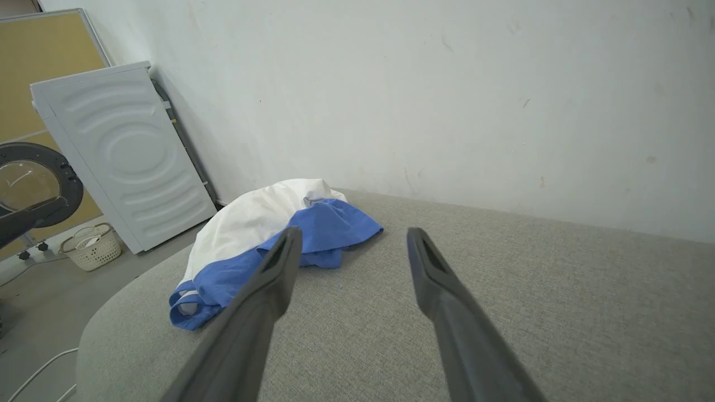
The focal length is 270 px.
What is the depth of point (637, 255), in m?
0.255
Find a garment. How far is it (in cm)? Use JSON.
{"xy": [252, 223], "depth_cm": 37.2}
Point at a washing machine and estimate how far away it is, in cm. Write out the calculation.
Location: (123, 151)
Opposite edges: (79, 73), (111, 225)
Apparent size = sqrt((111 - 79)^2 + (225 - 73)^2) = 155 px
Actual size: about 66.1 cm
Distance from the camera = focal length * actual size / apparent size = 270 * 66.1 / 155 = 115.1 cm
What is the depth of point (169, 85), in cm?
140.2
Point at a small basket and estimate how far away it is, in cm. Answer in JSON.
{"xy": [92, 245], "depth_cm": 133.1}
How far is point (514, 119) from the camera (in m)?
0.423
